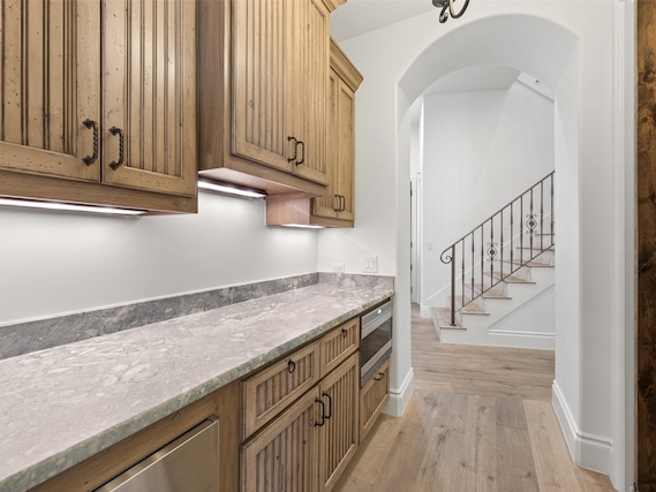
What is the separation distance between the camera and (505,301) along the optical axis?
4.26 m

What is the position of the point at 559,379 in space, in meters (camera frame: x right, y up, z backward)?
(1.76, -1.02, -2.47)

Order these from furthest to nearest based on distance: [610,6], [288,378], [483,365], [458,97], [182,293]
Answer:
[458,97] → [483,365] → [610,6] → [182,293] → [288,378]

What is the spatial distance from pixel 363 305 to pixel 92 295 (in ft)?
4.11

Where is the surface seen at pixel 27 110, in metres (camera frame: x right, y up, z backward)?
(-0.70, 0.32, -0.80)

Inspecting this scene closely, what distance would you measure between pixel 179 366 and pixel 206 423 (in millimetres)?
170

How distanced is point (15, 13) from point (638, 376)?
2655 mm

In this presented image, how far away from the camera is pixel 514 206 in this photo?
5209 mm

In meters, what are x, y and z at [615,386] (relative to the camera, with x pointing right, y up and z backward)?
(1.61, -0.79, -1.81)

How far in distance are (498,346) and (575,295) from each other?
7.88 feet

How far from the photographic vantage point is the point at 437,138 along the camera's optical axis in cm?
553

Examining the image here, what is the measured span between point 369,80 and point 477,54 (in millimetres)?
895

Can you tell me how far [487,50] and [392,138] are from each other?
1022 millimetres

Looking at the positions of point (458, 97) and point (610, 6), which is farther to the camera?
point (458, 97)

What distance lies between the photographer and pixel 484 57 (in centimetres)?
265

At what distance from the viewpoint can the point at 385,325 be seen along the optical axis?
7.75ft

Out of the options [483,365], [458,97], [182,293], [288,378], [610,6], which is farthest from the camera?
[458,97]

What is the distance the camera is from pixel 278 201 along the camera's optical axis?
2092 mm

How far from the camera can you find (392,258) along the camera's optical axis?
254cm

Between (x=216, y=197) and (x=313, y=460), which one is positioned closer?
(x=313, y=460)

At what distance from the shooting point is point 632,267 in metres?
1.66

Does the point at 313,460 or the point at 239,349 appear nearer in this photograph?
the point at 239,349

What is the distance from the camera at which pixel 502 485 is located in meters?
1.78
